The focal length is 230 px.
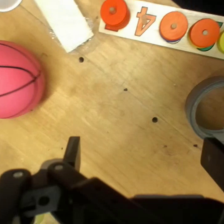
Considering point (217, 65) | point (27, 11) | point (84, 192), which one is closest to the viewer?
point (84, 192)

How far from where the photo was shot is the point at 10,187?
0.096 m

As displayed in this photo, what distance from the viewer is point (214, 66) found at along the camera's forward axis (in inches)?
13.73

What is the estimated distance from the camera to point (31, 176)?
109 mm

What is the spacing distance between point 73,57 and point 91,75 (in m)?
0.044

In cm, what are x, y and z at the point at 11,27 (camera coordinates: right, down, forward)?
(-17.6, -14.7, 39.1)

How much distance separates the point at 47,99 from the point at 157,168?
23.1 cm

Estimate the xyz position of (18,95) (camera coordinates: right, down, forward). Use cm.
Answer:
(-13.3, -2.4, 31.9)

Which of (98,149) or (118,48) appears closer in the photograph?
(118,48)

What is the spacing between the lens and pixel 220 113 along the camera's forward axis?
363mm

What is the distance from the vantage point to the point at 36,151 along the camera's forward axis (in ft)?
1.448

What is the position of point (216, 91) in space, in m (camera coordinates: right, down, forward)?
(0.158, -0.031, 0.358)

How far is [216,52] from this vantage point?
13.10 inches

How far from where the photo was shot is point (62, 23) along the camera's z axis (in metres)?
0.348

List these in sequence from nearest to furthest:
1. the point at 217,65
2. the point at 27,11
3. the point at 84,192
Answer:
the point at 84,192 → the point at 217,65 → the point at 27,11

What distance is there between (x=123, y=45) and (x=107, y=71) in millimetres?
49

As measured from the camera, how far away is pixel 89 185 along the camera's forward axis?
9.3cm

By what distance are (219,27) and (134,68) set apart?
0.128 metres

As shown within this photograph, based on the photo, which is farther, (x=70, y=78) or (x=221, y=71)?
(x=70, y=78)

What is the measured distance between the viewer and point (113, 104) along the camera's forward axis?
39.0cm

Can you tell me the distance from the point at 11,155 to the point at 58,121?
134mm

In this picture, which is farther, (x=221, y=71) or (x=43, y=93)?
(x=43, y=93)

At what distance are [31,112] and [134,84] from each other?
7.91 inches
